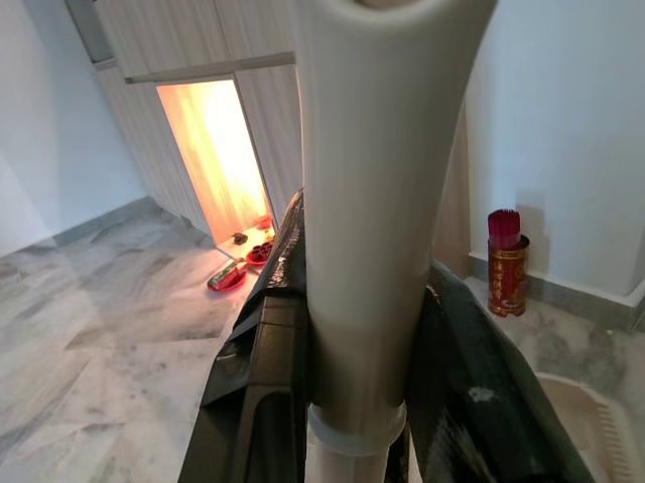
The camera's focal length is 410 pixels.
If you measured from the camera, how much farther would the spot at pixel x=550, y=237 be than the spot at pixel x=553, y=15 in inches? About 8.1 inches.
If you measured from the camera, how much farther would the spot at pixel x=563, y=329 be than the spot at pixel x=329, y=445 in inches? About 37.6 inches.
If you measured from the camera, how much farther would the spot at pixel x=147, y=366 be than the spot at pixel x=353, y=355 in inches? About 45.8 inches.
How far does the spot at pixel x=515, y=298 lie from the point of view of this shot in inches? About 42.5 inches.
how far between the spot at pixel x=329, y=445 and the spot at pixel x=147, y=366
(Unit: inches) About 51.7 inches.
